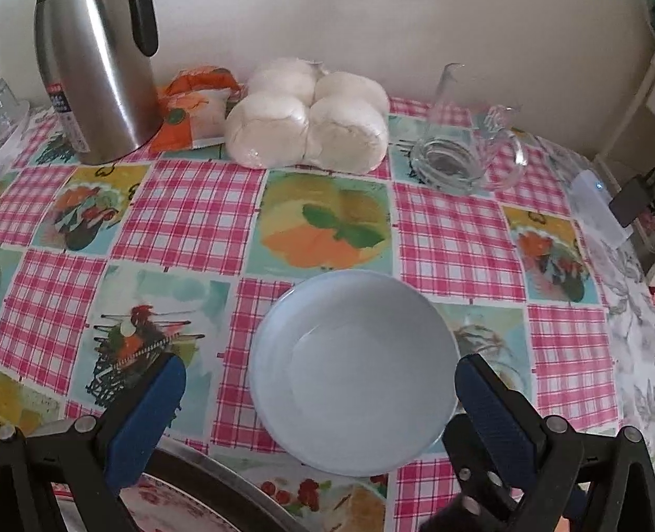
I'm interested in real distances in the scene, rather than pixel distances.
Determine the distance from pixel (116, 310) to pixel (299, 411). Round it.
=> Around 16 cm
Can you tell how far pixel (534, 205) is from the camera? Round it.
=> Around 32 cm
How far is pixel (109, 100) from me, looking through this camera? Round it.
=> Around 24 cm
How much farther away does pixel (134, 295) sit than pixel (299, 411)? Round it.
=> Around 5 cm
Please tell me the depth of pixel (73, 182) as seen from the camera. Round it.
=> Around 27 cm
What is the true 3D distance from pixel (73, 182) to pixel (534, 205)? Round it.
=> Around 53 cm
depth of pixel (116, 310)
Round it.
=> Around 21 cm
